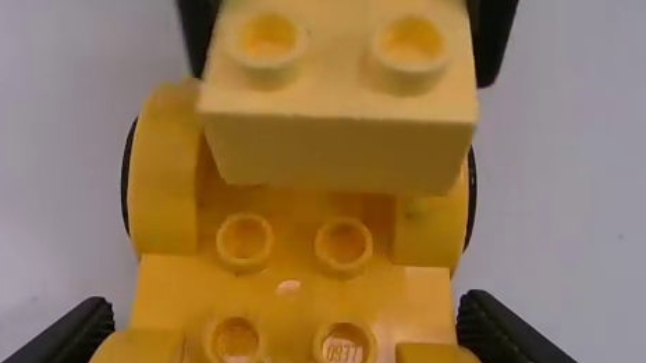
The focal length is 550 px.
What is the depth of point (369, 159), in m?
0.067
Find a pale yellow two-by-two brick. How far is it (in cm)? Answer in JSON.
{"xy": [339, 123], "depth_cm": 6.2}
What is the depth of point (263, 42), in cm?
6.7
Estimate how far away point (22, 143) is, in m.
0.124
